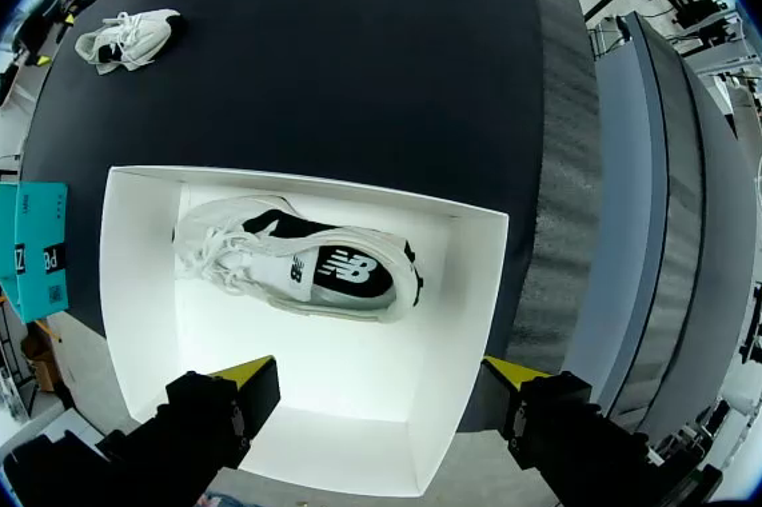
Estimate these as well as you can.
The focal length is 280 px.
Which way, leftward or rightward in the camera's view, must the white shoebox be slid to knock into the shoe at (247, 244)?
leftward

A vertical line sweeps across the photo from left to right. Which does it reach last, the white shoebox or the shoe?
the white shoebox

